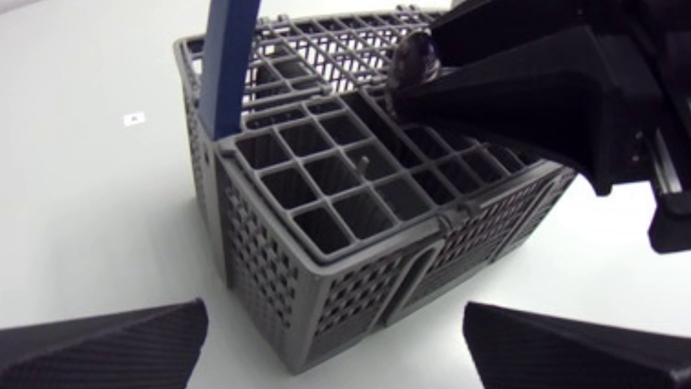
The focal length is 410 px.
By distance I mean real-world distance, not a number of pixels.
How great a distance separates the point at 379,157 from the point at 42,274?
0.221 m

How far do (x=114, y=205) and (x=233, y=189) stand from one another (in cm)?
16.1

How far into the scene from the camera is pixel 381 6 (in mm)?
555

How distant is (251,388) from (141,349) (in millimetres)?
146

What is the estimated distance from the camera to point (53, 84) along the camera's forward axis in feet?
1.077

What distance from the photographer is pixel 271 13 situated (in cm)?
48.2

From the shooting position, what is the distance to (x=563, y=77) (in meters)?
0.106

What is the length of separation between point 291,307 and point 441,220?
6.2 centimetres

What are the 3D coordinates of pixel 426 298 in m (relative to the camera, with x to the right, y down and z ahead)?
(0.048, 0.061, 0.236)

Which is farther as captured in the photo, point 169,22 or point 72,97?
point 169,22

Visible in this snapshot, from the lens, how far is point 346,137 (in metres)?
0.166

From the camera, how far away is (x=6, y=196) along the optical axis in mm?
238

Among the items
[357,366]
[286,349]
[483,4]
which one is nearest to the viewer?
[483,4]

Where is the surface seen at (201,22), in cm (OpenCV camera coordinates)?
(-16.9, -20.5, 44.2)

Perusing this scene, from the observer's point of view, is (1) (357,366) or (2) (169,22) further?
(2) (169,22)

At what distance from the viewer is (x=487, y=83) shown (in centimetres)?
12.3

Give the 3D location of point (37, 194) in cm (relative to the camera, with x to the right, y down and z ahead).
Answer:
(-22.8, -0.2, 24.6)

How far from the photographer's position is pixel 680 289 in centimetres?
30.5

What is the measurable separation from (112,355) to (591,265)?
1.137 feet

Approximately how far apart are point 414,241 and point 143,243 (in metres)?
0.184

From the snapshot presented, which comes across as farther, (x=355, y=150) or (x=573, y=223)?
(x=573, y=223)

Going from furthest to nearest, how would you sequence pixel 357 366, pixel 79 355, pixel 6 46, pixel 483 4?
1. pixel 6 46
2. pixel 357 366
3. pixel 483 4
4. pixel 79 355

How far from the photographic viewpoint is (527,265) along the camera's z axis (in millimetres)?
288
